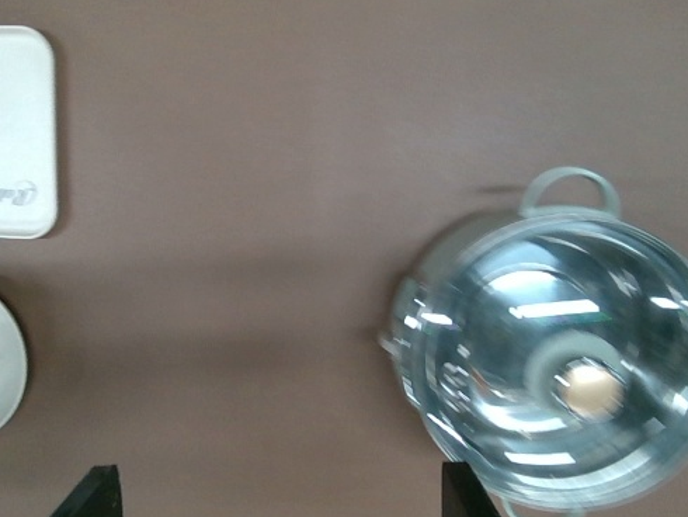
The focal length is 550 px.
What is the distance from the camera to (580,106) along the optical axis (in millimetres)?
546

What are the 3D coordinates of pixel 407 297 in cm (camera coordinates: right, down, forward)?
(5.8, 3.6, 50.2)

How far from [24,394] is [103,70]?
1.230 feet

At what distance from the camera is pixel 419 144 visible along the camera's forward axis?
21.89 inches

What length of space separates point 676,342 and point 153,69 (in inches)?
21.73

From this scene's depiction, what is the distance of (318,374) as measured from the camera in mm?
587

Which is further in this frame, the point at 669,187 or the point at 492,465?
the point at 669,187

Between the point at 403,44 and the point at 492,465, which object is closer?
the point at 492,465

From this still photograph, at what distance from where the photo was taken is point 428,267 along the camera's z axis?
511mm

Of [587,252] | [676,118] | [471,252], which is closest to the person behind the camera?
[471,252]

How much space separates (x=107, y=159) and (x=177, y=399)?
0.899 feet

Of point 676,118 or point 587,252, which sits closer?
point 587,252

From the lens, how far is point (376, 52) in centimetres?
54.8

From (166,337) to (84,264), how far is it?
12.1cm

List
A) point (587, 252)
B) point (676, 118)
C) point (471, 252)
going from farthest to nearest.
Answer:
point (676, 118), point (587, 252), point (471, 252)

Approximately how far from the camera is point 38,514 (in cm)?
61.7

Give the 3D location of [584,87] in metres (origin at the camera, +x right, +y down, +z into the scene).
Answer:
(0.234, -0.166, 0.544)

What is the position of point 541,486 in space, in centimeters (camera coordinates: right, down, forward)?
(16.6, 19.3, 45.9)

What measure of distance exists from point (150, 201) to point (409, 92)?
0.292 metres

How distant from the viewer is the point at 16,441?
0.612 metres

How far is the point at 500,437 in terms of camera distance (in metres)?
0.502

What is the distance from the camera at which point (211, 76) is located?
55.8 cm

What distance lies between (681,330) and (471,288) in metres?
0.174
